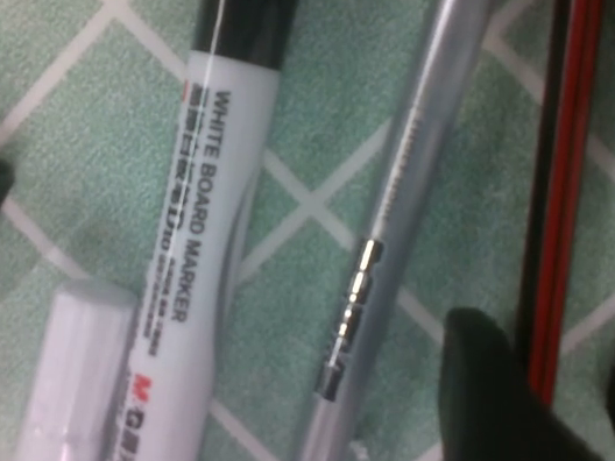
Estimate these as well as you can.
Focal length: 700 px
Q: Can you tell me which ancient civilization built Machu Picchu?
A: The Inca built Machu Picchu.
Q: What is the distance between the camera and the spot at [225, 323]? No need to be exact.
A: 12 cm.
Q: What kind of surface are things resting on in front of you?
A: They are on a green surface with pale crisscrossing lines.
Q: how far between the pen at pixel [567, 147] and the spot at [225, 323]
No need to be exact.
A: 6 cm.
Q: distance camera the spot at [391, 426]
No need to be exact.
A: 13 cm.
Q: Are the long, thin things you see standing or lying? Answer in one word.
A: Lying
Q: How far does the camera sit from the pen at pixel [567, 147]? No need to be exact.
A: 11 cm.
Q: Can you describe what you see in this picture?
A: I see a whiteboard marker with a black end, a grey pen-like stick, a thin red and black stick, part of another white object, and some blurry dark shapes near the edges.
